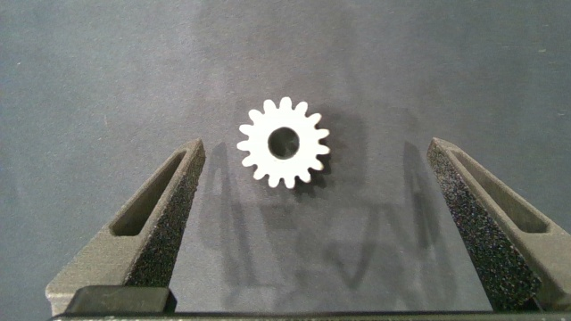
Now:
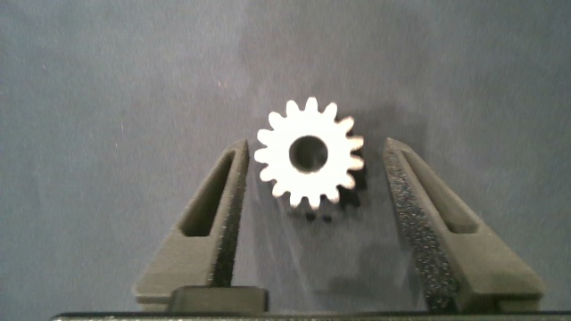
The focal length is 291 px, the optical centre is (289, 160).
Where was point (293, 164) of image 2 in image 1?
[270, 151]
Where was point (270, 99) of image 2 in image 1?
[250, 97]
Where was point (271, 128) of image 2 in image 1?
[252, 123]
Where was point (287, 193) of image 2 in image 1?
[267, 176]
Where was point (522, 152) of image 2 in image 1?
[451, 138]
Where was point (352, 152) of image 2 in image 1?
[319, 141]
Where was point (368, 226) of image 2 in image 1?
[334, 204]
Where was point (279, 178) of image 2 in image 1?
[259, 164]
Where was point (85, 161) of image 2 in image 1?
[67, 155]
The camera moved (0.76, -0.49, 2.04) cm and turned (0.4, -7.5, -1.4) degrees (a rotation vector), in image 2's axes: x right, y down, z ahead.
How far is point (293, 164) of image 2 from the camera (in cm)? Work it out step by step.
Match in image 1: (270, 151)
Lens distortion: small
Without the rotation = (270, 151) rotated by (-0.4, 7.5, 1.4) degrees = (308, 153)
Parallax in x = 308 - 293 = 15 px
Pixels from centre = 308 - 289 = 19 px
Depth = (focal length * move right - pixels from centre * move ahead) / parallax = (291 * 0.76 - 19 * 2.04) / 15 = (221.16 - 38.76) / 15 = 182.4 / 15 = 12.2 cm
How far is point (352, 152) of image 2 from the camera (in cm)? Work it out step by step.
Match in image 1: (319, 141)
Lens distortion: small
Without the rotation = (319, 141) rotated by (-0.4, 7.5, 1.4) degrees = (359, 144)
Parallax in y = 144 - 152 = -8 px, too small to triangulate
Estimated depth ≈ 13.2 cm
